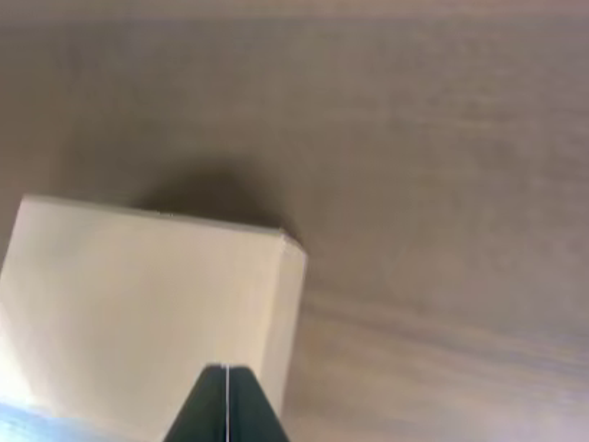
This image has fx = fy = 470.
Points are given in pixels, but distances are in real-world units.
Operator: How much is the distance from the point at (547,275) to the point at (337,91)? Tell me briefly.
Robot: 20.6 cm or so.
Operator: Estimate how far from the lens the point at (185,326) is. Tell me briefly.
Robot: Roughly 27.3 cm.
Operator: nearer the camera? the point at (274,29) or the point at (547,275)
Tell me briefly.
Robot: The point at (547,275) is closest.
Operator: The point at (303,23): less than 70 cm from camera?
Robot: Yes
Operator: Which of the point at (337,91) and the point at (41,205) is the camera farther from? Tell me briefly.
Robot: That's the point at (337,91).
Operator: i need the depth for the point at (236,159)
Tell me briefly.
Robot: It's 40.1 cm away.
